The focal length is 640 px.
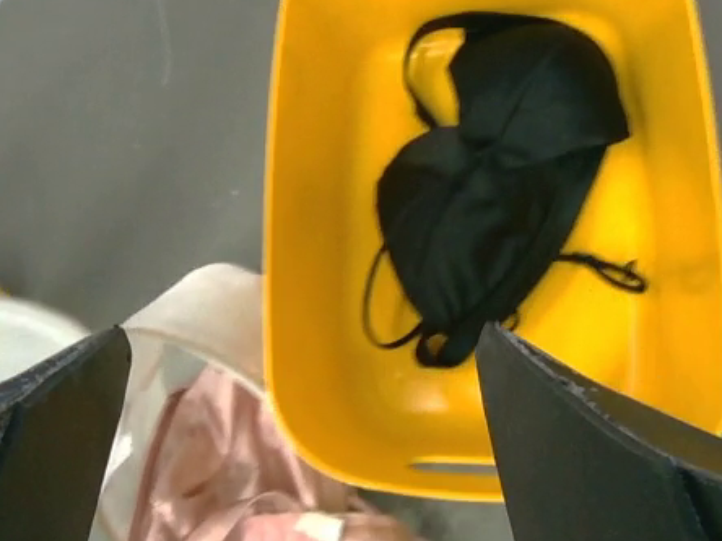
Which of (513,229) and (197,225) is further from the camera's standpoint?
(197,225)

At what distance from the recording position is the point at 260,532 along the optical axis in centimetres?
34.5

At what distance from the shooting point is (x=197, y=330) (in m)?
0.34

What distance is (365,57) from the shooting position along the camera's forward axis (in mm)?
447

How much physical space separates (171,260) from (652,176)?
33.4cm

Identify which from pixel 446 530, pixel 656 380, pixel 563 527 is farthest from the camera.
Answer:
pixel 446 530

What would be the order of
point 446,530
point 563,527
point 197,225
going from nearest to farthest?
1. point 563,527
2. point 446,530
3. point 197,225

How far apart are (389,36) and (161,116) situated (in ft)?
0.66

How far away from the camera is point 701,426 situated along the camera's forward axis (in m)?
0.28

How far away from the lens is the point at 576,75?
14.44 inches

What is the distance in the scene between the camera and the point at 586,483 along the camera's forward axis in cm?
9.4

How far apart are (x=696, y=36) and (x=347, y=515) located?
0.957ft

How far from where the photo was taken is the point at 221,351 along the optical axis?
1.098ft

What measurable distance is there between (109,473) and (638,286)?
0.31 m

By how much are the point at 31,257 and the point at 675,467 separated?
0.54 meters

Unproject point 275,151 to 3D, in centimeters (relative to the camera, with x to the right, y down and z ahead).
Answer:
(-4.7, -6.5, 34.4)

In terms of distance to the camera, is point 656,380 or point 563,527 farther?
point 656,380

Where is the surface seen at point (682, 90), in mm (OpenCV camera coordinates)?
(154, -87, 313)

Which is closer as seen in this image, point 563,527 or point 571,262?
point 563,527

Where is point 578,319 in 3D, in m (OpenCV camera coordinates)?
(0.129, 0.029, 0.391)

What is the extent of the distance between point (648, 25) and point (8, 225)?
506 mm

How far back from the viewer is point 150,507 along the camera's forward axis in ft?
1.13

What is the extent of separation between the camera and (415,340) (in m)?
0.42
